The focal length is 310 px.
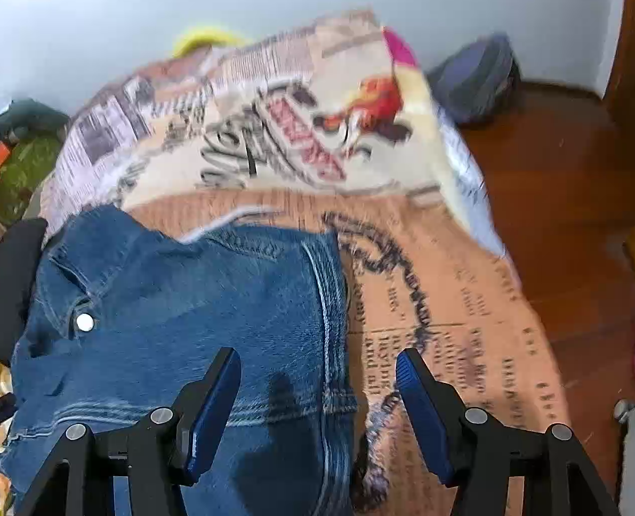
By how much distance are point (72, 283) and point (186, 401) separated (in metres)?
0.271

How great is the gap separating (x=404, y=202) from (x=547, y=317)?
2.274 ft

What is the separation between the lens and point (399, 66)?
1.548 ft

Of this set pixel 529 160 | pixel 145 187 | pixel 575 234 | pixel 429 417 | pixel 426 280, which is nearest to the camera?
pixel 429 417

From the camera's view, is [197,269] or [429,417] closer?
[429,417]

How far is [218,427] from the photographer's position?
7.9cm

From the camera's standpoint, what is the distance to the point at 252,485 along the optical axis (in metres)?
0.116

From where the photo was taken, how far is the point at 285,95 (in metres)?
0.473

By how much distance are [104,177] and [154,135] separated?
142mm

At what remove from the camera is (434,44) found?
1.070 m

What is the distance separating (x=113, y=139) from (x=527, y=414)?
711mm

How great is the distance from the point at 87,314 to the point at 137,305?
0.078 metres

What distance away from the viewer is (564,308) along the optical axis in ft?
2.171

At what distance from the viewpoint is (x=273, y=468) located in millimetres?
120

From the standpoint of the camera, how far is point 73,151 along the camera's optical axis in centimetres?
46.2

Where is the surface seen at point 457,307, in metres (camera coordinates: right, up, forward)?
(0.093, -0.031, 0.189)

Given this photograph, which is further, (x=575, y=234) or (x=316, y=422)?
(x=575, y=234)

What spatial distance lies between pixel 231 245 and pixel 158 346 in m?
0.087

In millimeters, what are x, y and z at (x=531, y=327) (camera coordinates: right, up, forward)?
(160, -49, 188)

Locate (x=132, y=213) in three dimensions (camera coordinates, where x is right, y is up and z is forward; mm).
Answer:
(-174, 45, 255)

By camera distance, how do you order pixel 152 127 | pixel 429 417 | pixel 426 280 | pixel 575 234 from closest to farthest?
pixel 429 417
pixel 426 280
pixel 152 127
pixel 575 234

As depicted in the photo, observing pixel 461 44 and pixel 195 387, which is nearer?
pixel 195 387

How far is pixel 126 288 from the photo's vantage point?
0.724 ft
